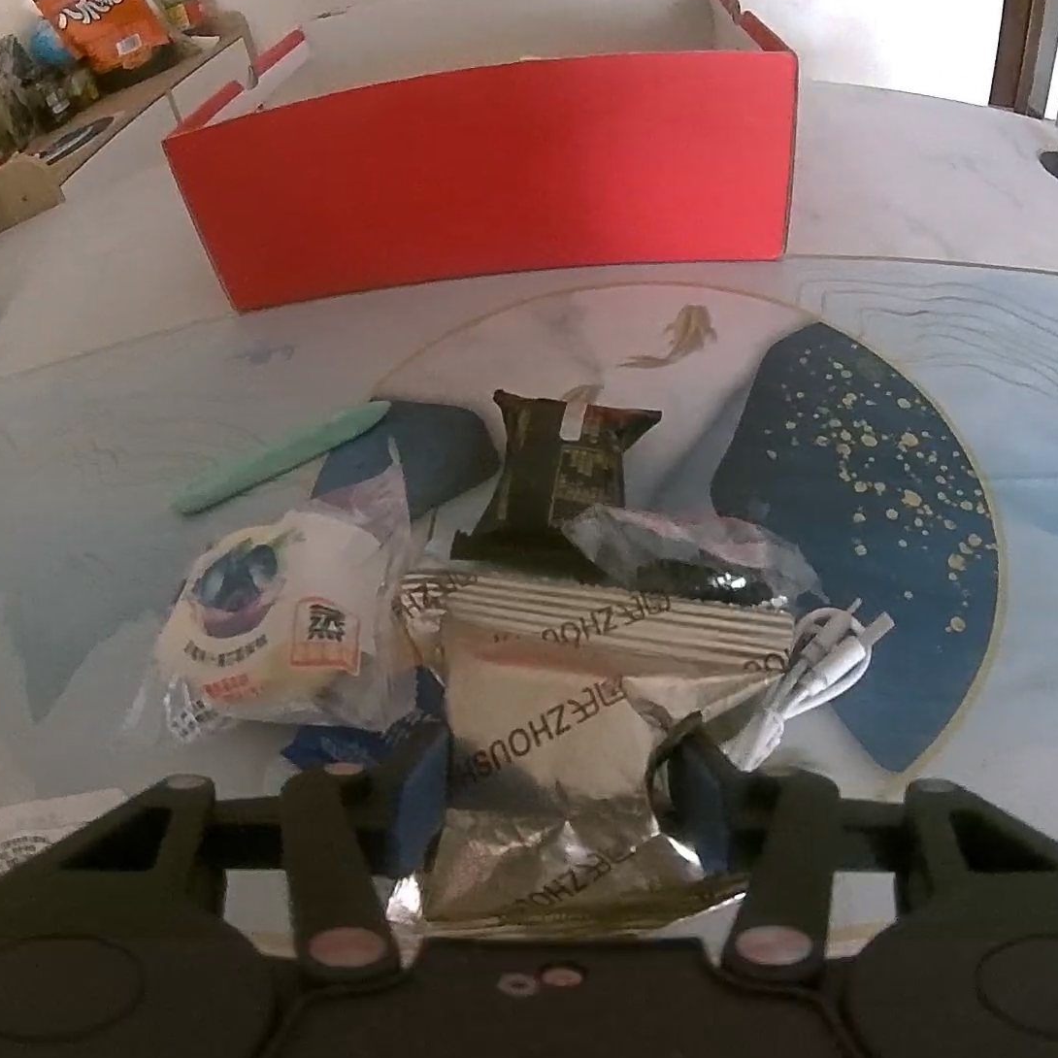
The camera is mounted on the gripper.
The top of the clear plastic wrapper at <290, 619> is six centimetres above the table.
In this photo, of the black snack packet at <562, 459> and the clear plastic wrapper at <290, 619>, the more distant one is the black snack packet.
